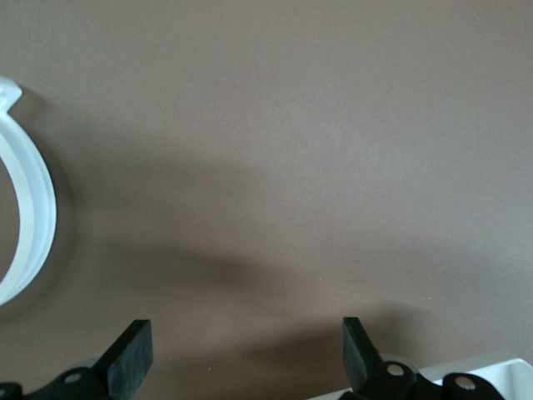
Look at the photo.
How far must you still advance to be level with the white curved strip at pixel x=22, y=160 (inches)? Approximately 1.1 in.
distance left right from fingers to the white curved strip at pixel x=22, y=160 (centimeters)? Approximately 13.2 cm left.
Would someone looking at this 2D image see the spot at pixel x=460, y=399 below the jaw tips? Yes.
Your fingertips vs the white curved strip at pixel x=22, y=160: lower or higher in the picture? The fingertips are lower in the picture.
